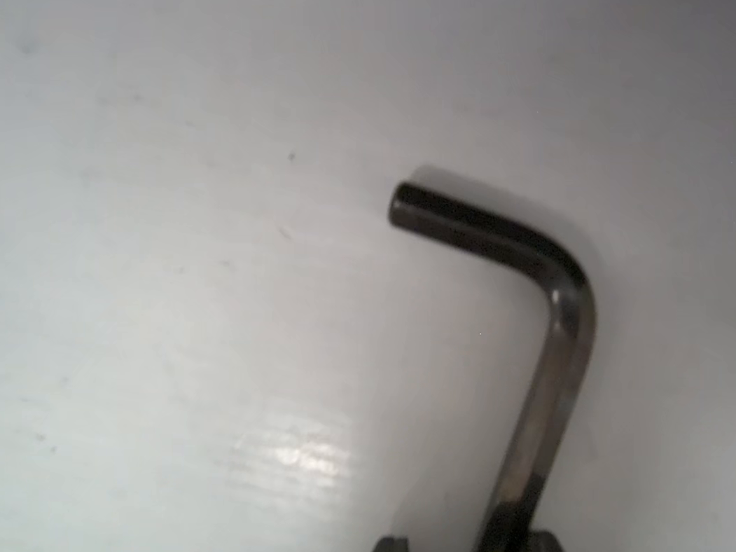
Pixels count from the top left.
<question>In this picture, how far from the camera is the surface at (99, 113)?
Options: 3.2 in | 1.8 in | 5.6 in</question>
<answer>3.2 in</answer>
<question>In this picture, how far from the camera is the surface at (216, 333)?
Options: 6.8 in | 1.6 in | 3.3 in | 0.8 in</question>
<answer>3.3 in</answer>
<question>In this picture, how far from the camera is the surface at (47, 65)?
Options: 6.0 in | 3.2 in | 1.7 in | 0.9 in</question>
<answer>3.2 in</answer>
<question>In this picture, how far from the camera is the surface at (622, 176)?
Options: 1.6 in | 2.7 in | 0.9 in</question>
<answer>2.7 in</answer>
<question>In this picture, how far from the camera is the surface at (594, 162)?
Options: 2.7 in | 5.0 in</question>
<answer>2.7 in</answer>
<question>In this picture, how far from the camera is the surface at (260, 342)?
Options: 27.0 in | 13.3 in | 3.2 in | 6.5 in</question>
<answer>3.2 in</answer>
